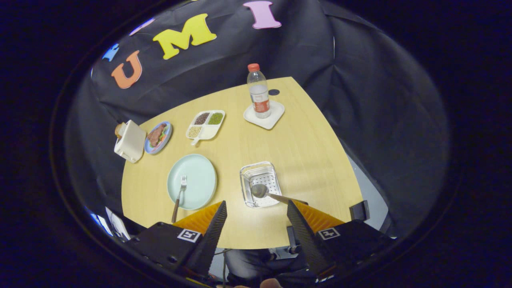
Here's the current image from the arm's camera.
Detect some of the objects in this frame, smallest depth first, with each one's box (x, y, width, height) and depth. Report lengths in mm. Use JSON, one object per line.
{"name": "plastic bottle", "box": [247, 63, 24, 55], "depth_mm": 347}
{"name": "white divided tray", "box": [240, 162, 42, 46], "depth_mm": 349}
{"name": "light green plate", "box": [167, 154, 50, 56], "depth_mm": 381}
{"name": "white divided tray", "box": [186, 110, 39, 36], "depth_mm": 469}
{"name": "blue oval plate", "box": [144, 121, 28, 33], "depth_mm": 509}

